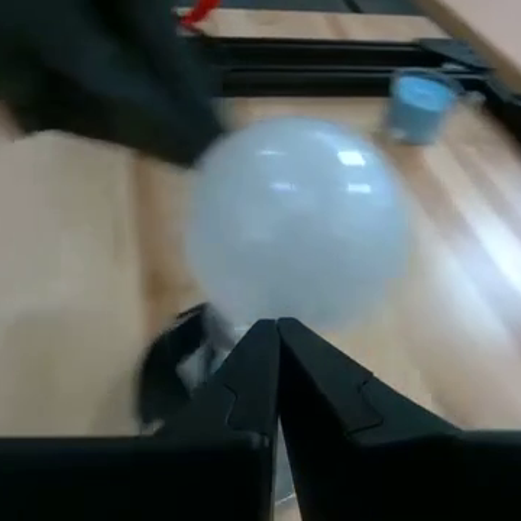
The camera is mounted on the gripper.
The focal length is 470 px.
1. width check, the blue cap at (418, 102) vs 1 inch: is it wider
yes
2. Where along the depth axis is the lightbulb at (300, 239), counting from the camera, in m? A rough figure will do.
Its depth is about 0.12 metres.
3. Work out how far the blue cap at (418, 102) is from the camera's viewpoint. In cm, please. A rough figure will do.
Close to 37 centimetres.
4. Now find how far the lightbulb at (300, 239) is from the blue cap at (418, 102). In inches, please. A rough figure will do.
They're about 12 inches apart.
